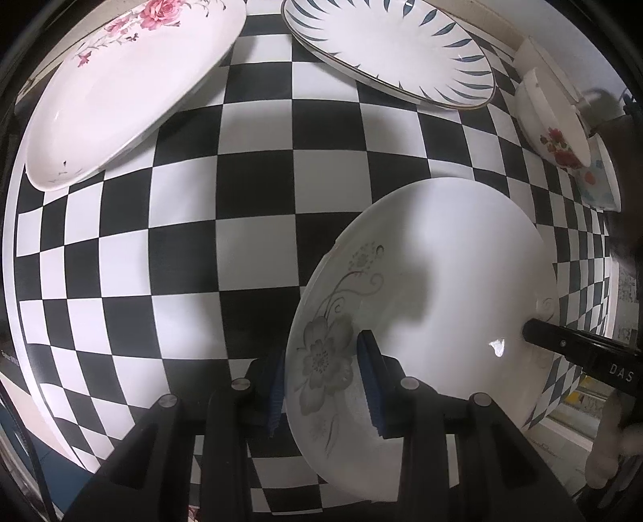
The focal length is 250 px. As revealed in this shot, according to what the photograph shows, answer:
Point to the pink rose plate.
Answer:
[133, 92]

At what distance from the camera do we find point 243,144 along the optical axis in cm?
14.4

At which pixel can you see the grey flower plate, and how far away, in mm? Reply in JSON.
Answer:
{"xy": [442, 281], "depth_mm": 142}

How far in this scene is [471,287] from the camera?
146 mm

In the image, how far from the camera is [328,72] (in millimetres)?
153

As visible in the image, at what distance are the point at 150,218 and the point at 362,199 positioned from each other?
14.6 centimetres

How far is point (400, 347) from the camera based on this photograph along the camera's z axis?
0.471ft

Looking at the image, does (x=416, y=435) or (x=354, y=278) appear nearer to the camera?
(x=416, y=435)

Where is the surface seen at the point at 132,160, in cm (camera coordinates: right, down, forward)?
(-14.3, -8.4, 12.8)

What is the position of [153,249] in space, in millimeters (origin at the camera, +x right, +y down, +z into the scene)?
(-113, -15, 136)

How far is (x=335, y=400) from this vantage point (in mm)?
118

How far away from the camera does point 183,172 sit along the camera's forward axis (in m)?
0.137

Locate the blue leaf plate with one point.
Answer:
(385, 52)

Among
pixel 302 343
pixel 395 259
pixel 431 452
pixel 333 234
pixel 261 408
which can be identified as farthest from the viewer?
pixel 333 234

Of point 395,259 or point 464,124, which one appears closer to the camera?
point 395,259

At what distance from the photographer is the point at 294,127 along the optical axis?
5.88 inches

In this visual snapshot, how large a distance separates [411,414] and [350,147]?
163 mm

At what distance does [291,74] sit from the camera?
148 mm

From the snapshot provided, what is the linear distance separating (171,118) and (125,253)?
0.349 feet

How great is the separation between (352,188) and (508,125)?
23.4 cm
